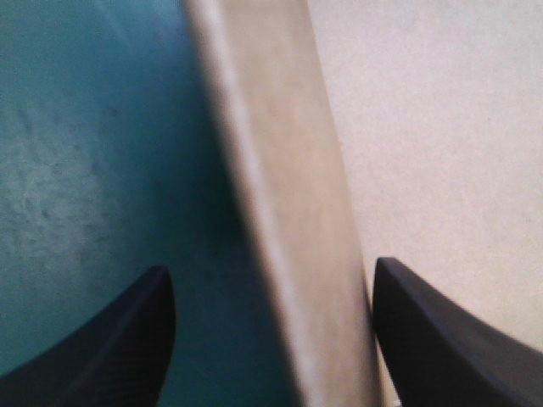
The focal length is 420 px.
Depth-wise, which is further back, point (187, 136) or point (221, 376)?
point (221, 376)

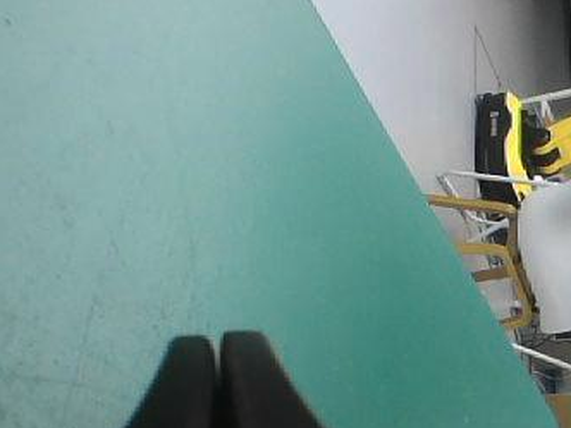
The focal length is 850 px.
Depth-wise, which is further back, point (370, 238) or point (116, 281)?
point (370, 238)

